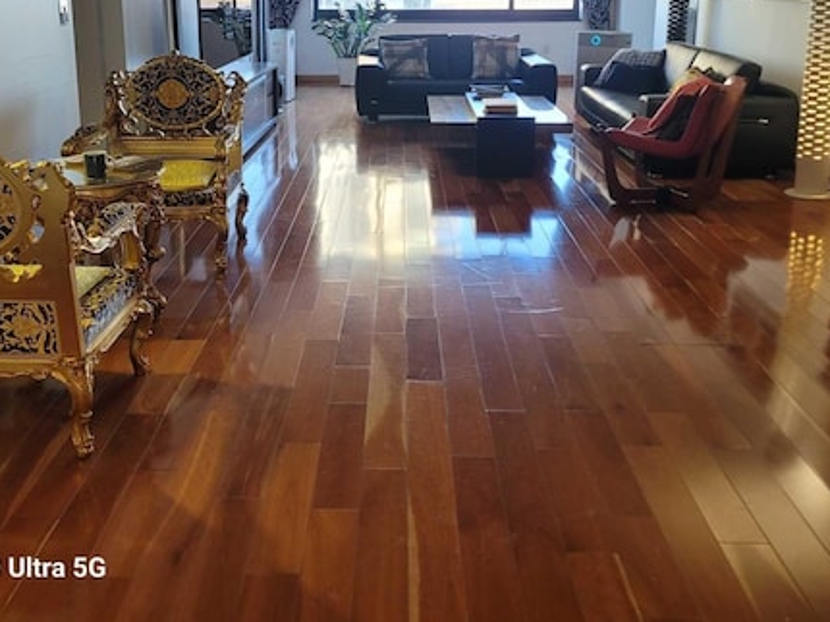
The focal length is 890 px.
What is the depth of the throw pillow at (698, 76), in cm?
607.4
